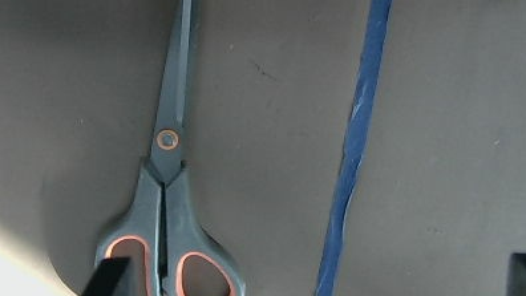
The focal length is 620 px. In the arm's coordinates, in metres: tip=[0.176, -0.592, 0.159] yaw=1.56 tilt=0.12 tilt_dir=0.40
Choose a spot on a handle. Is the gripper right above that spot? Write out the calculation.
Handle: pixel (190, 246)
Going straight down, the gripper lands at: (290, 94)
Gap right in the picture ≈ -0.053 m
Gap up in the picture ≈ -0.076 m
Picture right, in the arm's axes = (cos(yaw), sin(yaw)) = (cos(1.56), sin(1.56)) = (0.011, 1.000)
Picture up, in the arm's axes = (-sin(yaw), cos(yaw)) = (-1.000, 0.011)
Move = gap right × picture right + gap up × picture up = -0.053 × (0.011, 1.000) + (-0.076) × (-1.000, 0.011) = (0.075, -0.054) m
New position = tip + move = (0.176, -0.592) + (0.075, -0.054) = (0.251, -0.646) m
Length of the move = √(0.075² + (-0.054)²) = 0.092 m
Lined up (within 0.02 m)? 0.092 ≥ 0.02, so no
